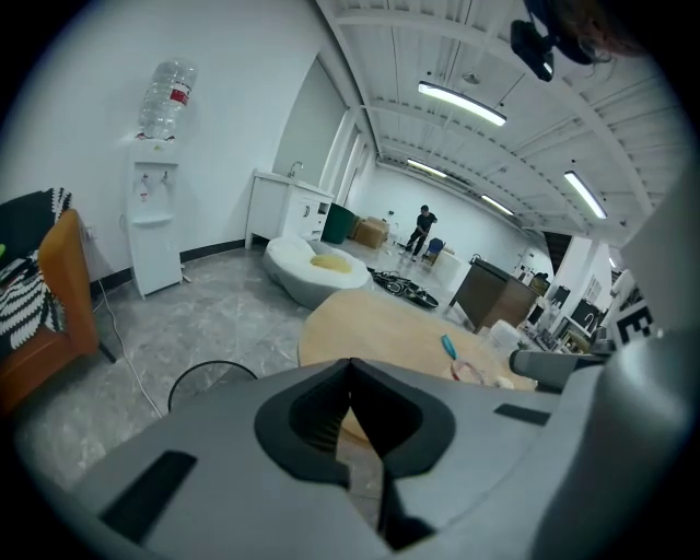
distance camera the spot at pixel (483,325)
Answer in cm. 135 cm.
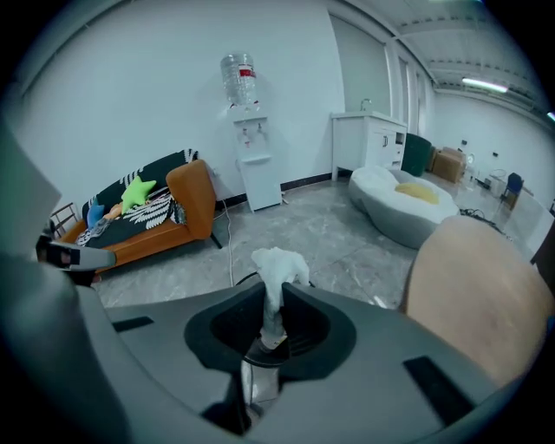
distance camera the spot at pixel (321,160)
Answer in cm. 143 cm.
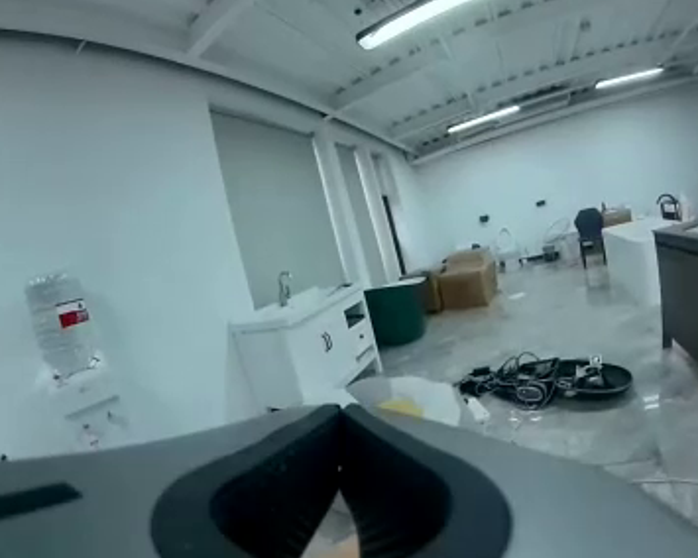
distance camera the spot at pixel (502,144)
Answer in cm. 453 cm.
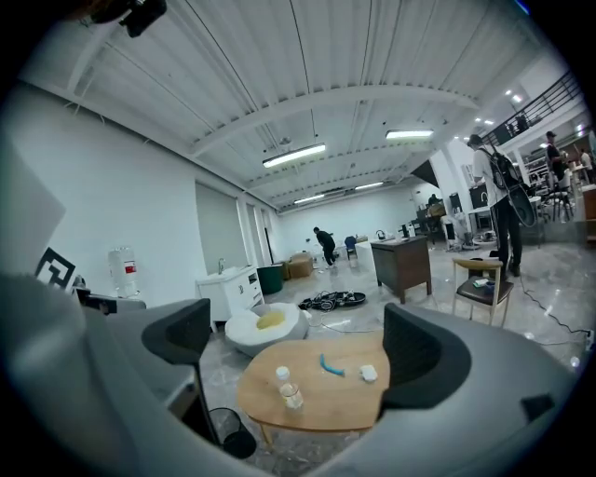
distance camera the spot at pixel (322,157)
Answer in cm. 326 cm.
